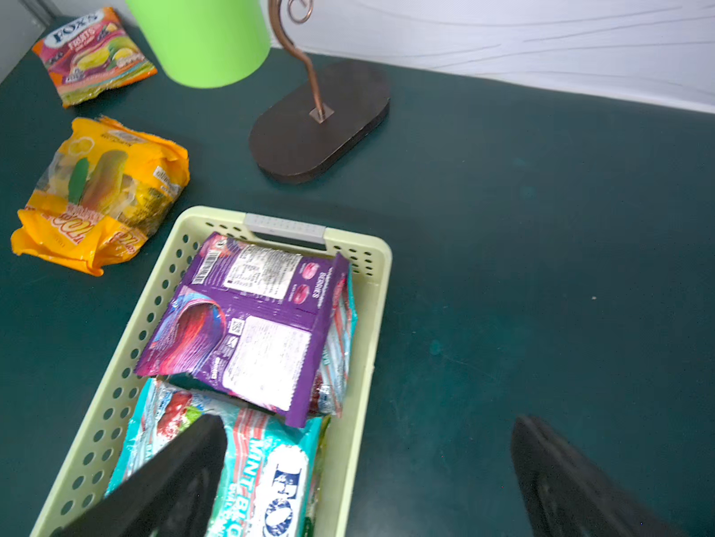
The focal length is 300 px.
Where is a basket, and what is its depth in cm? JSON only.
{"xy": [83, 476], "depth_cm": 23.1}
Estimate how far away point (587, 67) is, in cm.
41.2
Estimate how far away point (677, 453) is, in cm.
27.9
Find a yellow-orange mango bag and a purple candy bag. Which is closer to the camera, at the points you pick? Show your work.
Yellow-orange mango bag: pixel (110, 185), depth ≈ 34.3 cm
Purple candy bag: pixel (241, 330), depth ≈ 26.4 cm
Comparison: 26.4 < 34.3
Answer: purple candy bag
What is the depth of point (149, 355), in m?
0.260
